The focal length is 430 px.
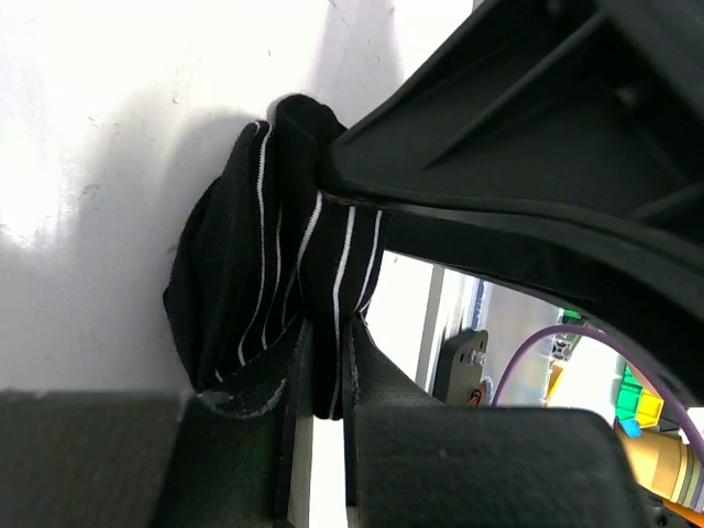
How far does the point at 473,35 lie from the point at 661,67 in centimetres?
4.5

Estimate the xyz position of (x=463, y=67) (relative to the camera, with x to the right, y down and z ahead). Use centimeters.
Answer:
(3.0, -5.2, 11.2)

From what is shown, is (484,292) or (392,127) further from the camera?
(484,292)

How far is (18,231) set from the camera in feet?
0.268

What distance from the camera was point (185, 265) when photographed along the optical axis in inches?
4.30

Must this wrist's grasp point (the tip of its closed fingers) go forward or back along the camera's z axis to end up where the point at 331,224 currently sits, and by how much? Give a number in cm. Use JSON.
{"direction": "back", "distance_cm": 2.0}

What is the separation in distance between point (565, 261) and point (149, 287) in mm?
123

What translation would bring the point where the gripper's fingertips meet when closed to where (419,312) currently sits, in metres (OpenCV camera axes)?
(0.045, 0.009, 0.096)

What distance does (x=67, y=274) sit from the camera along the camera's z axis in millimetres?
90

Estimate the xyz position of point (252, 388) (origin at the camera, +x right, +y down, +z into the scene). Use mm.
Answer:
(-18, 23, 80)

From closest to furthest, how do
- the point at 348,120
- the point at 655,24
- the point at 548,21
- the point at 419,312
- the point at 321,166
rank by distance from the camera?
the point at 655,24 < the point at 548,21 < the point at 321,166 < the point at 348,120 < the point at 419,312

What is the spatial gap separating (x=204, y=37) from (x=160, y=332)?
75 millimetres

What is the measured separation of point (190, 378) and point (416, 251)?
0.292 feet

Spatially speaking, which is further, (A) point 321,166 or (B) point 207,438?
(A) point 321,166

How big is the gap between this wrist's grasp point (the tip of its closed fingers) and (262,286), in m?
0.033

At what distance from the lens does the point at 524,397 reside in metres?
0.574

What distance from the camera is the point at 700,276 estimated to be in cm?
6.9

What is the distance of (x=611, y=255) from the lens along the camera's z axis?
3.30 inches

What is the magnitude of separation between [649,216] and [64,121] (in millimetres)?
113

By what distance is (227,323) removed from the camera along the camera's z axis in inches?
4.45

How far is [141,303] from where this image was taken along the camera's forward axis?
10.6cm

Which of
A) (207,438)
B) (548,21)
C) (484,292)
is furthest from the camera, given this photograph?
(484,292)

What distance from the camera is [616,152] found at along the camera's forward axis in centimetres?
8.9

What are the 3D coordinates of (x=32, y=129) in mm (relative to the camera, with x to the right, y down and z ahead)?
(-60, -26, 80)

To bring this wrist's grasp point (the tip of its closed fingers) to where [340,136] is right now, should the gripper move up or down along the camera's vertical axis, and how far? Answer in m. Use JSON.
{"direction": "up", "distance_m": 0.056}

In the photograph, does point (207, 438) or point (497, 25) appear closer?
point (207, 438)

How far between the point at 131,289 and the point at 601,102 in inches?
4.59
